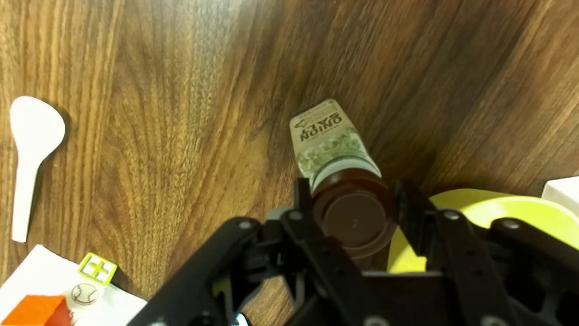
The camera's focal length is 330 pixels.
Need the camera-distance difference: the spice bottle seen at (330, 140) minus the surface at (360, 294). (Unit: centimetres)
12 centimeters
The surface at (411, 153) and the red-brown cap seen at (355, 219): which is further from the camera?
the surface at (411, 153)
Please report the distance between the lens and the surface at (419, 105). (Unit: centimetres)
27 centimeters
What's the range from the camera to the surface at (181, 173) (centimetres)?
29 centimeters
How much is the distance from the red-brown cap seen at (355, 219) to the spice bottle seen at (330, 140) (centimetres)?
6 centimeters
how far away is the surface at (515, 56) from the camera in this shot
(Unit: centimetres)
26 centimeters
